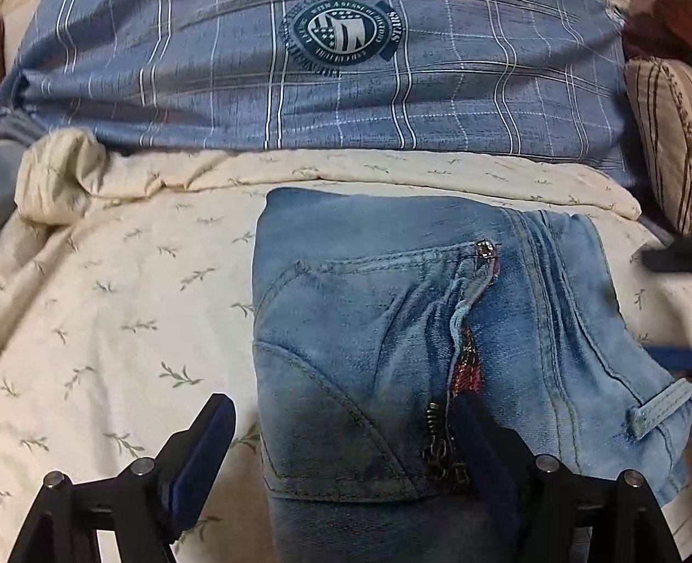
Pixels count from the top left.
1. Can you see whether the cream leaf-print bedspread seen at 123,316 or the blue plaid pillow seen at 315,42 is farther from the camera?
blue plaid pillow
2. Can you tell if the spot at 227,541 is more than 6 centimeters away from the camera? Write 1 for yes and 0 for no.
1
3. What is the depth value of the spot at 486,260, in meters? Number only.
0.157
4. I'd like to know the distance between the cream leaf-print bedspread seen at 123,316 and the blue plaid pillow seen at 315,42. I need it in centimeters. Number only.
36.5
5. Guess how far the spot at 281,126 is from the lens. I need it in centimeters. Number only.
36.8
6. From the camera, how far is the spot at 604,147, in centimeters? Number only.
42.5
